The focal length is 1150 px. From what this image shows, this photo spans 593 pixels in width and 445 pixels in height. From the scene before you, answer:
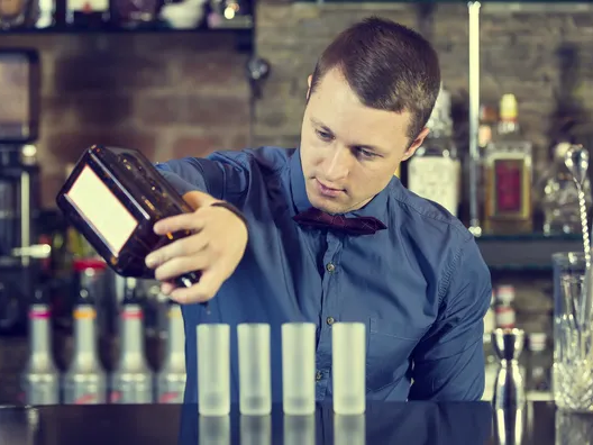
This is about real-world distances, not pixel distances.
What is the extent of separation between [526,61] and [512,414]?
5.21 ft

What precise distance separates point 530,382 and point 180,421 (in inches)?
61.3

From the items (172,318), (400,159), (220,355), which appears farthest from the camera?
(172,318)

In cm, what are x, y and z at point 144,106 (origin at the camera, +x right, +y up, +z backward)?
(-41, 31, -308)

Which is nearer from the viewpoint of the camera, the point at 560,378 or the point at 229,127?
the point at 560,378

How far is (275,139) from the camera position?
9.17ft

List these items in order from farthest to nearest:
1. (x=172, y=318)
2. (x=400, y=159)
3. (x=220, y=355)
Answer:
(x=172, y=318) > (x=400, y=159) > (x=220, y=355)

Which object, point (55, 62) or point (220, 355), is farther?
point (55, 62)

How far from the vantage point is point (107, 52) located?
309 cm

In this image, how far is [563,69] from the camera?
288 centimetres

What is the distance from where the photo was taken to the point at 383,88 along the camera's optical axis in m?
1.58

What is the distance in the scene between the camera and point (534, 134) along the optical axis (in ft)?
9.44

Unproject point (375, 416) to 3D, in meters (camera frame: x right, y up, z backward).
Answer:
(0.10, -0.24, -1.41)

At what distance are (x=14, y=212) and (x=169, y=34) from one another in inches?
25.3

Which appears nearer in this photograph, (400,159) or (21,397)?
(400,159)

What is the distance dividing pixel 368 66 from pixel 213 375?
1.58ft

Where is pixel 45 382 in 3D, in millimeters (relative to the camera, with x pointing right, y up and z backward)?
(-609, -389, -2789)

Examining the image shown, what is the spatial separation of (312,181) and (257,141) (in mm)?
1205

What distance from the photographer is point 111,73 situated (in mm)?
3085

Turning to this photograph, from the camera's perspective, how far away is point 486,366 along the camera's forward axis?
2.77 metres

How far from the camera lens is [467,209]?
2.82 metres

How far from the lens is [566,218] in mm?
2769

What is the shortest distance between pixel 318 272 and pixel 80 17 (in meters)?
1.43
